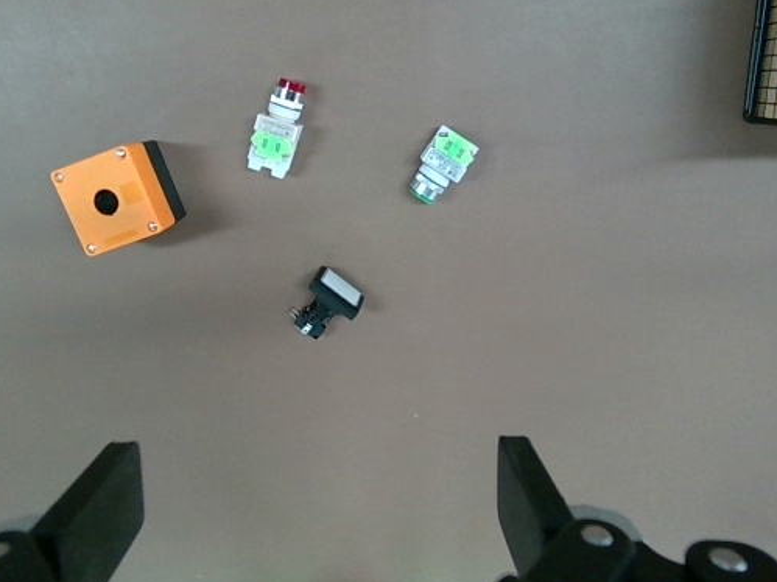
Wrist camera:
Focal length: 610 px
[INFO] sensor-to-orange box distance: 49 cm
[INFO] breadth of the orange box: 9 cm
